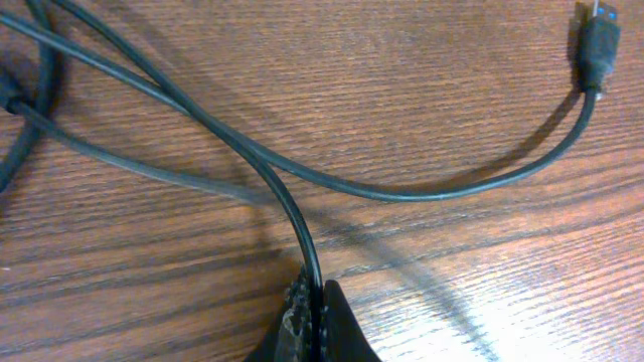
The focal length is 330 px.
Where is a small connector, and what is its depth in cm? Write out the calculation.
Location: (600, 29)
Opposite edges: (579, 43), (615, 50)
Apparent size = sqrt((615 - 579)**2 + (50 - 43)**2) = 37 px
Actual size ~ 1.7 cm
Distance from the camera = focal length * actual size / apparent size = 330 * 1.7 / 37 = 15.2 cm
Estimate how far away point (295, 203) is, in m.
0.102
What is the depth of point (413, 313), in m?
0.107
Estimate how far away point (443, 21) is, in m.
0.142
